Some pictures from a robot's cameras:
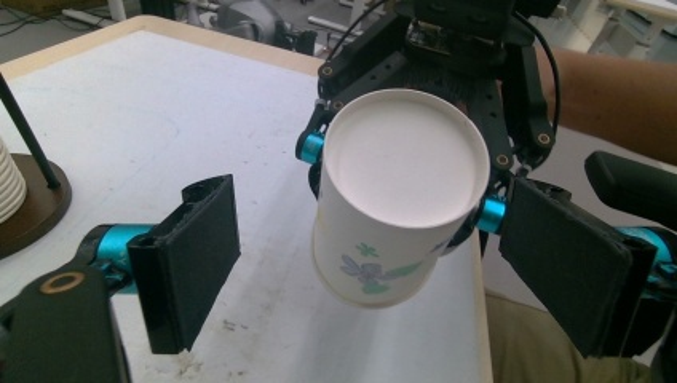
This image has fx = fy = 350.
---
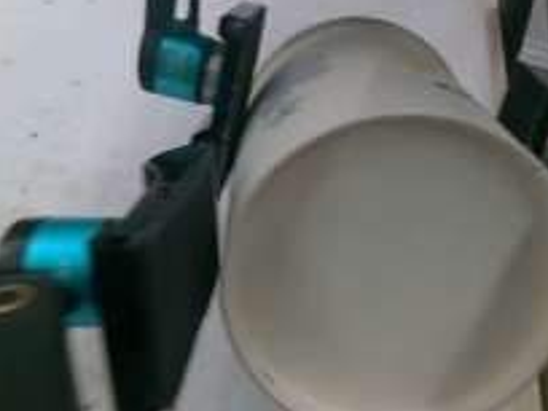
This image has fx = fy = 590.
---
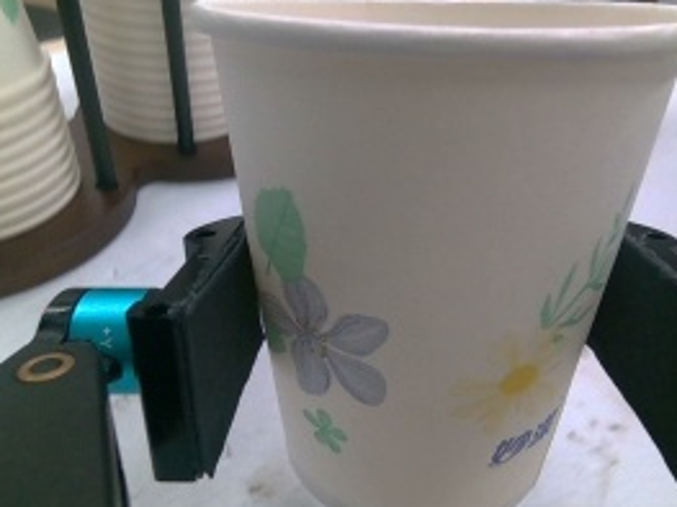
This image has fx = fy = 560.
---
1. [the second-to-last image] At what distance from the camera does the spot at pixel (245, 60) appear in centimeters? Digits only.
13.0
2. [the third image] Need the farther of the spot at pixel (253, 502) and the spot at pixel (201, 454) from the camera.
spot at pixel (253, 502)
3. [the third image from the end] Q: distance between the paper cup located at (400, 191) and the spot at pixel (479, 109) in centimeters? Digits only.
8.8
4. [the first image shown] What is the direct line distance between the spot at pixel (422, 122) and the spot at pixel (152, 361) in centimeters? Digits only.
19.6
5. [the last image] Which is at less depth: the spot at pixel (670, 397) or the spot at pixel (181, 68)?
spot at pixel (670, 397)
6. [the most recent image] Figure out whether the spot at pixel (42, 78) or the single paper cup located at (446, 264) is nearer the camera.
single paper cup located at (446, 264)
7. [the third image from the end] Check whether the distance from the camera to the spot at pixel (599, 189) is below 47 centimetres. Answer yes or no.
yes
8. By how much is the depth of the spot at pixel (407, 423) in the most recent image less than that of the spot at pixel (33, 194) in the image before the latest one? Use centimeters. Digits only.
15.5
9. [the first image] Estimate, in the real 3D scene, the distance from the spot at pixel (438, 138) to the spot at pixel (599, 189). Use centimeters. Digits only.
31.5
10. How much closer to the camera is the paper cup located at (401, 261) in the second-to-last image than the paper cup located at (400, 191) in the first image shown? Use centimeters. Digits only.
2.6
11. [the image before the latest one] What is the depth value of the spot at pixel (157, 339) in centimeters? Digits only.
7.9
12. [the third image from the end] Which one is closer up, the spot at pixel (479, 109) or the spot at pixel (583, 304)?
spot at pixel (583, 304)
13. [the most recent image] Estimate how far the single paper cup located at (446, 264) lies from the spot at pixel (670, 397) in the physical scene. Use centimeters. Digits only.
3.8
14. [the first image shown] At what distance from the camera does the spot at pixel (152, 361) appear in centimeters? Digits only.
19.6
